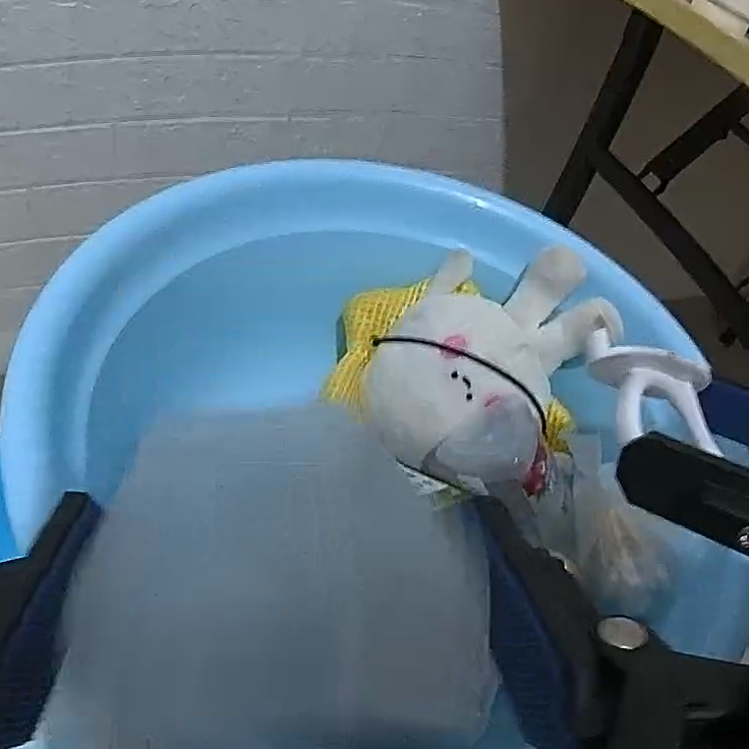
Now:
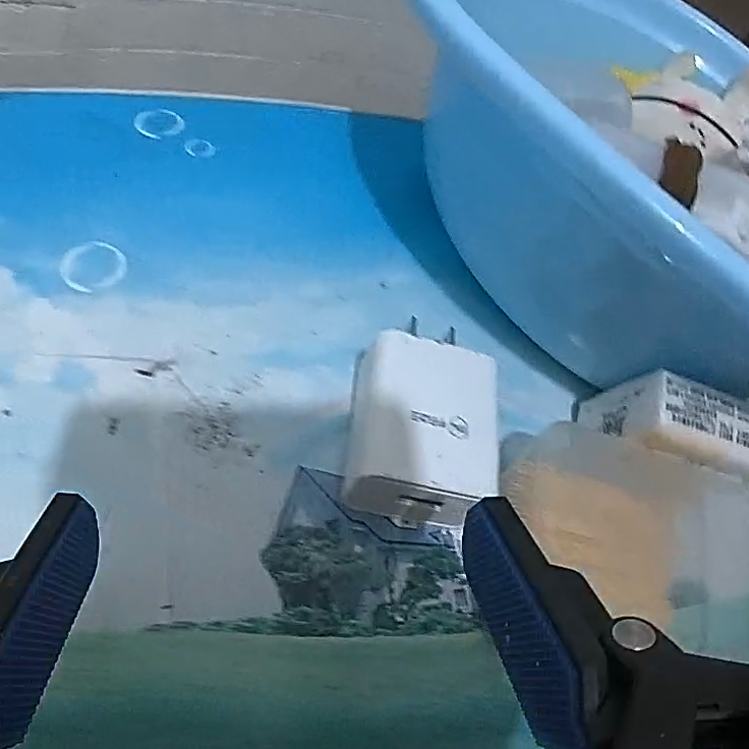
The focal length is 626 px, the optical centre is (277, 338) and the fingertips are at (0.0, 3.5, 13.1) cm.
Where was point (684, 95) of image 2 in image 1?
[449, 325]
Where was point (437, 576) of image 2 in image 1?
out of view
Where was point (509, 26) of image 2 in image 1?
[222, 297]
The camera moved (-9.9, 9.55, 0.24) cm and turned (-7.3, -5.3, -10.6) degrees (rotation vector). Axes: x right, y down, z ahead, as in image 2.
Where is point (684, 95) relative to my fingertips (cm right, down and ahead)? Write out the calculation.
Same point in image 1: (449, 325)
Lens distortion: too large to triangulate
Depth ≈ 23.5 cm
Right of the camera ≈ 19.4 cm
Down from the camera ≈ -11.6 cm
Offset = (right, down, depth) − fingertips = (19.4, -11.6, 23.5) − (0.0, 3.5, 13.1) = (19.4, -15.1, 10.4) cm
Between the fingers? no
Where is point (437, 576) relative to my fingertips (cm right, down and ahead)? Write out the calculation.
Same point in image 1: out of view, so can't triangulate
Depth ≈ 15.8 cm
Right of the camera ≈ 4.4 cm
Down from the camera ≈ 6.5 cm
Offset = (right, down, depth) − fingertips = (4.4, 6.5, 15.8) − (0.0, 3.5, 13.1) = (4.4, 3.0, 2.7) cm
Between the fingers? no
